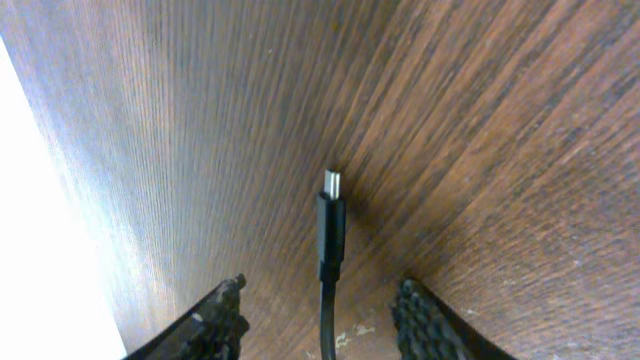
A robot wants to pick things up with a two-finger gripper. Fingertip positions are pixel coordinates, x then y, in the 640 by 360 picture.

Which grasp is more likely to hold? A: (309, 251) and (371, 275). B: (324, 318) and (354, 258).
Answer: A

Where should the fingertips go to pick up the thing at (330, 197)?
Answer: [[301, 245], [377, 279]]

